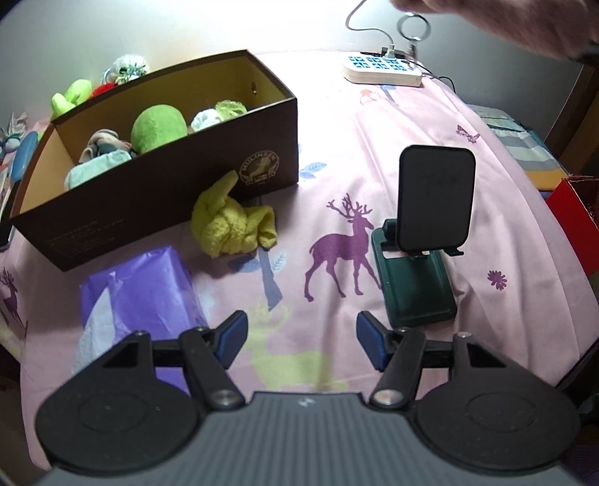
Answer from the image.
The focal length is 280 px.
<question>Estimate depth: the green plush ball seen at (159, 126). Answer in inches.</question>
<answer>11.2 in</answer>
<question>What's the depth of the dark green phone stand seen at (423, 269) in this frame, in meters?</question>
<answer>0.262 m</answer>
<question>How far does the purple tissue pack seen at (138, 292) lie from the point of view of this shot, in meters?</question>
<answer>0.173 m</answer>
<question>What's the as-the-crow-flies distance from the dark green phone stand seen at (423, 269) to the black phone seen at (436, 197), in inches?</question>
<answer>3.5 in</answer>
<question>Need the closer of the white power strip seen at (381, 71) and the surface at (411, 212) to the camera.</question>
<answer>the surface at (411, 212)</answer>
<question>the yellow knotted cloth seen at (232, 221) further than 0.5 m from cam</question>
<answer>no</answer>
